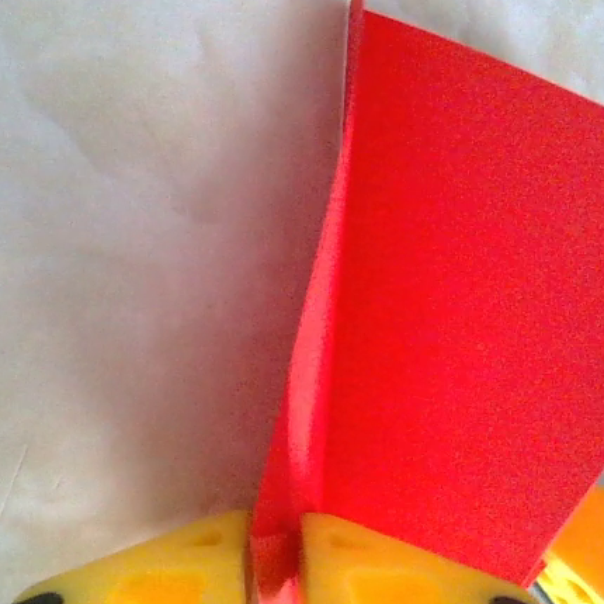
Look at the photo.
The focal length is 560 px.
* **the plane at <492, 305> sideways correction:** 3.9 cm to the right.
